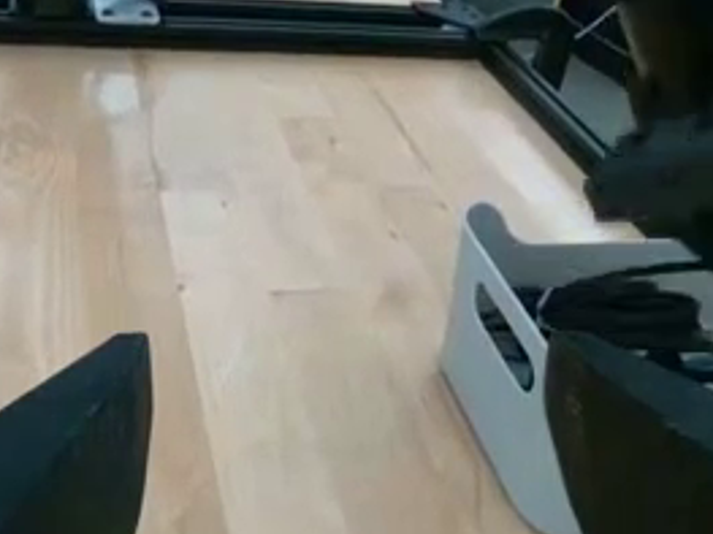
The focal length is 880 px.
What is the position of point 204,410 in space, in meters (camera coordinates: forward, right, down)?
(0.376, -0.066, 0.062)

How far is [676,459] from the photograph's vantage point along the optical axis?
8.1 centimetres

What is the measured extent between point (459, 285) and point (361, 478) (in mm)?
95

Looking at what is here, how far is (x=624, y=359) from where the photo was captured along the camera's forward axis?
99 millimetres

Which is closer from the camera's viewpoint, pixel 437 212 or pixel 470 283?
pixel 470 283

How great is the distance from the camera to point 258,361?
15.96 inches

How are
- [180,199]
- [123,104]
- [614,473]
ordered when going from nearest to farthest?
[614,473], [180,199], [123,104]

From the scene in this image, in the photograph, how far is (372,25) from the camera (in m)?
0.72

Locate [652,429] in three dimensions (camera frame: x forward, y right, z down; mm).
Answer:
(85, 27, 15)

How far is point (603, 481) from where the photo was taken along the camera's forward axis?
94mm

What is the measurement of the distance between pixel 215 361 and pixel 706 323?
0.832ft

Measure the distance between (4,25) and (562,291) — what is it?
44.5 centimetres

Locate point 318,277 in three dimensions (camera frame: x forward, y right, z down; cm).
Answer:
(46.5, -2.1, 0.5)

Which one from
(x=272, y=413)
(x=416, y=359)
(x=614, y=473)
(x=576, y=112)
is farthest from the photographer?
(x=576, y=112)

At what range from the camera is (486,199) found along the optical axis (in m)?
0.56

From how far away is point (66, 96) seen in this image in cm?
57.4

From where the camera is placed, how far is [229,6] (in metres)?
0.70

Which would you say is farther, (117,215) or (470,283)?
(117,215)

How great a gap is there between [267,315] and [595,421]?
0.34 meters

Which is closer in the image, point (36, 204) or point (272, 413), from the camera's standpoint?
point (272, 413)

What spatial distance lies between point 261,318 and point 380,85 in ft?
0.99

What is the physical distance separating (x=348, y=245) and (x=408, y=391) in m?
0.11

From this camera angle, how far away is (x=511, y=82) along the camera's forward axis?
70.4cm
